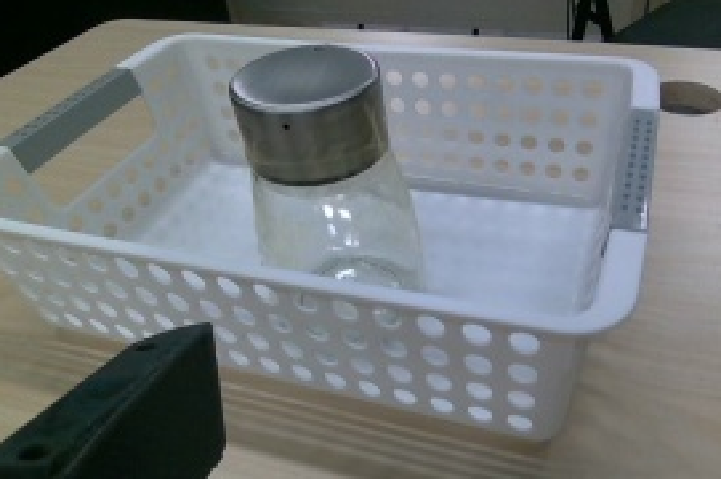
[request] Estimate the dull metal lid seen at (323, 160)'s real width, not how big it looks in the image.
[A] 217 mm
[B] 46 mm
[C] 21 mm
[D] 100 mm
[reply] [B]
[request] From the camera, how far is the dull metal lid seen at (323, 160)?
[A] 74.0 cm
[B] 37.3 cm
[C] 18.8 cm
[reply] [C]
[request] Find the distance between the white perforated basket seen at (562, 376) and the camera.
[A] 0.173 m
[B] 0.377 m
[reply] [A]
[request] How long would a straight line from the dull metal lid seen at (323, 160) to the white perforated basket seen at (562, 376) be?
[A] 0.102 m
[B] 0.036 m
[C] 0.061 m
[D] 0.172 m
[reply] [A]
